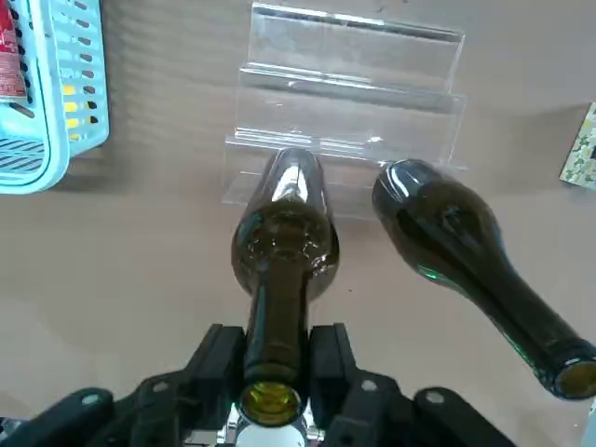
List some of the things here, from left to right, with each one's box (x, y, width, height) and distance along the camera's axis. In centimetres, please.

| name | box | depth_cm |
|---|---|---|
| light blue plastic basket | [0, 0, 109, 194] | 37.7 |
| clear acrylic display rack | [224, 3, 242, 215] | 52.8 |

